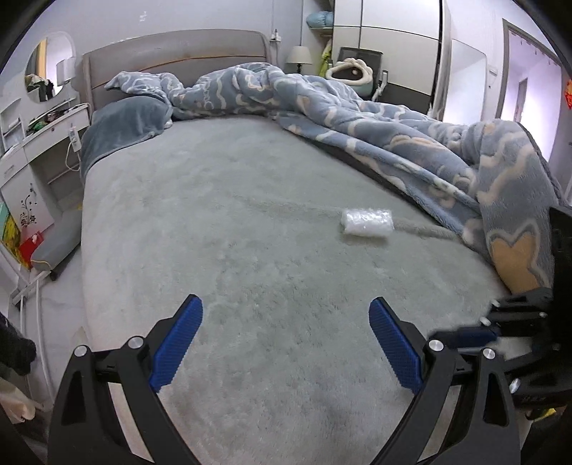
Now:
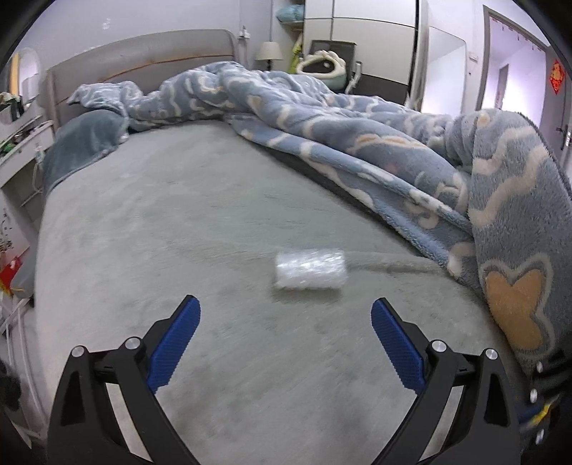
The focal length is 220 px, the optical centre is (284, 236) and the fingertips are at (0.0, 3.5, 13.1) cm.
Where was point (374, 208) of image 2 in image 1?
[406, 191]
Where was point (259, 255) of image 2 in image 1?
[326, 212]
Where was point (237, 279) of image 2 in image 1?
[311, 227]
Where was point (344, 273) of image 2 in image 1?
[392, 225]
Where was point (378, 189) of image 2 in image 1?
[409, 177]
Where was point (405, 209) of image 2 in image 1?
[429, 193]
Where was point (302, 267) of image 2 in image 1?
[363, 217]
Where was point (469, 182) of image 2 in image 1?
[477, 174]
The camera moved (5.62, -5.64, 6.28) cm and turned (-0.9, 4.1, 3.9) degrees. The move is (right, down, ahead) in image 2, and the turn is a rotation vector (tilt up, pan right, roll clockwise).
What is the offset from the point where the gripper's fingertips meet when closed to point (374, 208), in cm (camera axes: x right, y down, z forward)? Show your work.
Same point in image 1: (406, 191)
Lens distortion: too large to triangulate
Depth ≈ 26.5 cm
Right of the camera ≈ 11.7 cm
Down from the camera ≈ -3.6 cm
Offset = (right, down, depth) − fingertips = (11.7, -3.6, 26.5) − (0.0, 3.5, 13.1) = (11.7, -7.1, 13.4) cm
If I closed now, would that point be between the fingertips? no
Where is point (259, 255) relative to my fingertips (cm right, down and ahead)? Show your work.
Same point in image 1: (326, 212)
Lens distortion: small
With the camera's turn undone = (326, 212) rotated by (0.9, -4.1, -3.9) degrees = (308, 207)
Parallax in x = 308 − 259 = 49 px
Pixels from centre = 308 − 284 = 24 px
Depth = (focal length × move right − pixels from centre × move ahead) / parallax = (220 × 5.62 − 24 × 6.28) / 49 = (1236.4 − 150.72) / 49 = 1085.68 / 49 = 22.2 cm
Right of the camera = (x − centre x) × depth / focal length = (259 − 284) × 22.2 / 220 = -2.5 cm
Down from the camera = (y − centre y) × depth / focal length = (255 − 236) × 22.2 / 220 = 1.9 cm
Offset = (right, down, depth) − fingertips = (-2.5, 1.9, 22.2) − (0.0, 3.5, 13.1) = (-2.5, -1.6, 9.1) cm
If I closed now, would that point be between the fingertips? no
